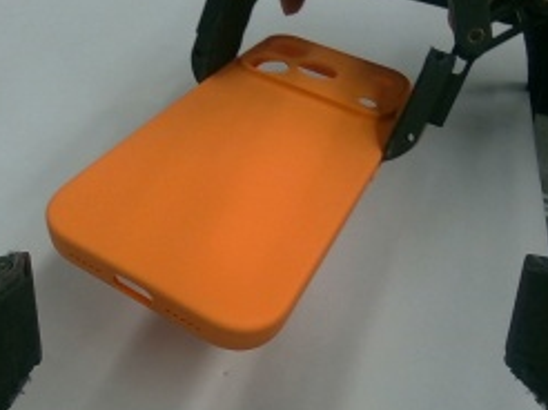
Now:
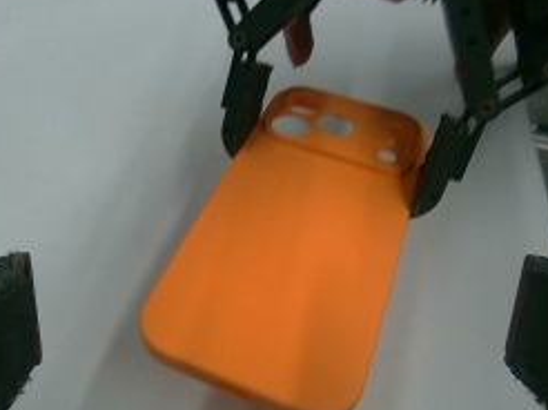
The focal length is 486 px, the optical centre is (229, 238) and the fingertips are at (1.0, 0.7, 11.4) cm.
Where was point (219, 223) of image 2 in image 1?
[161, 132]
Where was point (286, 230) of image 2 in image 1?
[233, 149]
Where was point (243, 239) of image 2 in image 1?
[184, 149]
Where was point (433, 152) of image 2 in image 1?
[413, 93]
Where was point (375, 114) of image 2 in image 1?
[362, 66]
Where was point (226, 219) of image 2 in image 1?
[170, 129]
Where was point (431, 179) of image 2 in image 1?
[406, 119]
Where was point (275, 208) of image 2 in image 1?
[227, 128]
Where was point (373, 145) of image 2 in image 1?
[354, 91]
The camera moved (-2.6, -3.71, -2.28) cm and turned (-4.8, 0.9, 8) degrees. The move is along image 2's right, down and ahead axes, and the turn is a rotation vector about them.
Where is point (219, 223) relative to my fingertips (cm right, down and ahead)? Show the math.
Same point in image 1: (161, 132)
Lens distortion: small
With the camera's turn undone = (161, 132) rotated by (4.8, -0.9, -8) degrees = (134, 100)
Disparity in y = 100 - 223 = -123 px
Pixels from centre = 100 - 238 = -138 px
Depth = (focal length * move down - pixels from centre * move ahead) / disparity = (486 * (-3.71) - (-138) * (-2.28)) / (-123) = (-1803.06 - 314.64) / (-123) = -2117.7 / (-123) = 17.2 cm
Right of the camera = (x - centre x) * depth / focal length = (219 - 229) * 17.2 / 486 = -0.4 cm
Down from the camera = (y - centre y) * depth / focal length = (223 - 238) * 17.2 / 486 = -0.5 cm
From the fingertips = (right, down, depth) - fingertips = (-0.4, -0.5, 17.2) - (1.0, 0.7, 11.4) = (-1.4, -1.2, 5.8) cm
Is that point where the fingertips would close? no
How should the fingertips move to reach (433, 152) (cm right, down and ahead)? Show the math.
Same point in image 1: (413, 93)
Lens distortion: small
With the camera's turn undone = (413, 93) rotated by (4.8, -0.9, -8) degrees = (385, 24)
Disparity in y = 24 - 152 = -128 px
Pixels from centre = 24 - 238 = -214 px
Depth = (focal length * move down - pixels from centre * move ahead) / disparity = (486 * (-3.71) - (-214) * (-2.28)) / (-128) = (-1803.06 - 487.92) / (-128) = -2290.98 / (-128) = 17.9 cm
Right of the camera = (x - centre x) * depth / focal length = (433 - 229) * 17.9 / 486 = 7.5 cm
Down from the camera = (y - centre y) * depth / focal length = (152 - 238) * 17.9 / 486 = -3.2 cm
From the fingertips = (right, down, depth) - fingertips = (7.5, -3.2, 17.9) - (1.0, 0.7, 11.4) = (6.5, -3.9, 6.5) cm
Is that point where the fingertips would close? no
